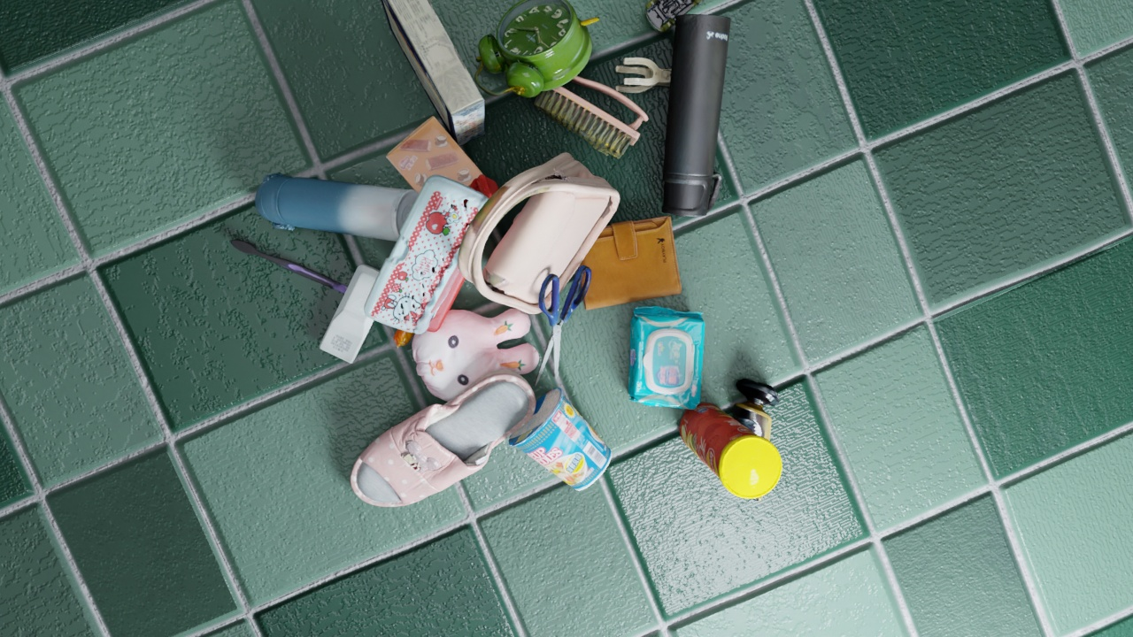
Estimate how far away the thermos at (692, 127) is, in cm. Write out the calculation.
Edge pixels: (702, 15), (688, 216)
True size across the line of sight ~ 25.7 cm
Size in the image = sqrt((702 - 688)**2 + (216 - 15)**2) = 201 px
Focal length ~ 810 px
Depth = focal length * true size / size in the image = 810 * 25.7 / 201 = 103.6 cm
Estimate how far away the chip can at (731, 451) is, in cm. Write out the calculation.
Edge pixels: (685, 410), (767, 493)
True size across the line of sight ~ 14.3 cm
Size in the image = sqrt((767 - 685)**2 + (493 - 410)**2) = 117 px
Depth = focal length * true size / size in the image = 810 * 14.3 / 117 = 99.0 cm
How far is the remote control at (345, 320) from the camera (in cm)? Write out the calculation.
Edge pixels: (376, 269), (335, 356)
True size across the line of sight ~ 12.6 cm
Size in the image = sqrt((376 - 335)**2 + (356 - 269)**2) = 96 px
Depth = focal length * true size / size in the image = 810 * 12.6 / 96 = 106.3 cm
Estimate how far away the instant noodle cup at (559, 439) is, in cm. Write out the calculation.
Edge pixels: (533, 414), (607, 467)
True size across the line of sight ~ 11.8 cm
Size in the image = sqrt((607 - 533)**2 + (467 - 414)**2) = 91 px
Depth = focal length * true size / size in the image = 810 * 11.8 / 91 = 105.0 cm
